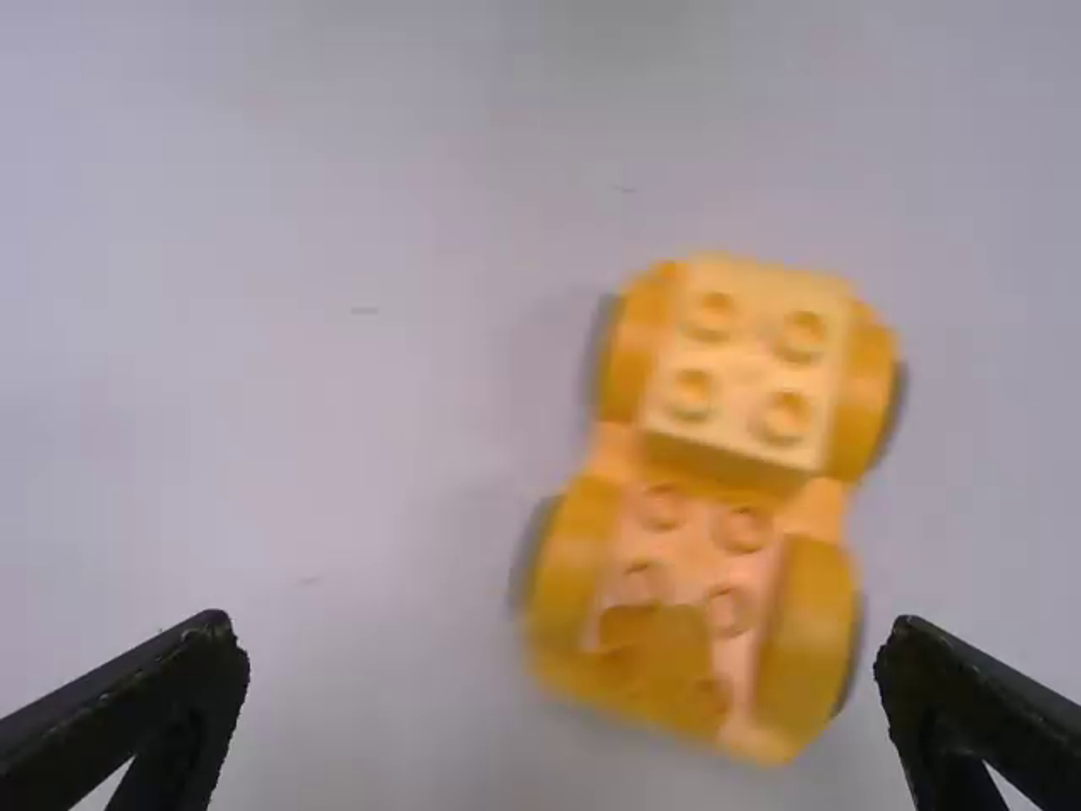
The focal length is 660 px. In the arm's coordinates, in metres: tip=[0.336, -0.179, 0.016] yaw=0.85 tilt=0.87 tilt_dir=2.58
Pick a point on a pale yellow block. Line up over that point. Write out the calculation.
Pale yellow block: pixel (750, 362)
Where the gripper would land: (582, 658)
Gap right in the image ≈ 0.034 m
Gap up in the image ≈ 0.050 m
Image right, in the arm's axes = (cos(yaw), sin(yaw)) = (cos(0.85), sin(0.85)) = (0.660, 0.751)
Image up, in the arm's axes = (-sin(yaw), cos(yaw)) = (-0.751, 0.660)
Move = gap right × image right + gap up × image up = 0.034 × (0.660, 0.751) + 0.050 × (-0.751, 0.660) = (-0.015, 0.059) m
Target = tip + move = (0.336, -0.179) + (-0.015, 0.059) = (0.321, -0.120) m
Length of the move = √((-0.015)² + 0.059²) = 0.061 m
Lined up to begin with (within 0.02 m)? 0.061 ≥ 0.02, so no
